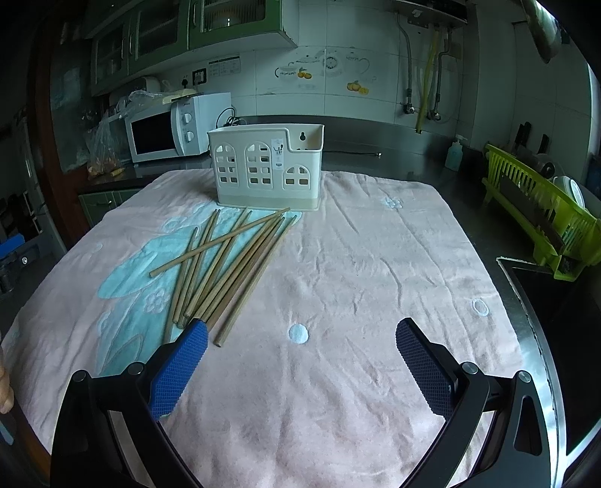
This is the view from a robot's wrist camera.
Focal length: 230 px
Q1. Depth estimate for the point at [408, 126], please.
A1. 876 mm, roughly.

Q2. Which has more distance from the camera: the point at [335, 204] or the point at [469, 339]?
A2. the point at [335, 204]

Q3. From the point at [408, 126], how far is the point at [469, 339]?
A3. Somewhere around 1029 mm.

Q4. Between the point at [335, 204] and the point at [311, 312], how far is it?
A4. Roughly 248 mm.

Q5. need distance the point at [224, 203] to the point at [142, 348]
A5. Looks like 302 mm.

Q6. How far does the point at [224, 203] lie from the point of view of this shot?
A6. 415 mm or so.

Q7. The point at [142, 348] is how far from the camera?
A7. I'd say 186 mm.

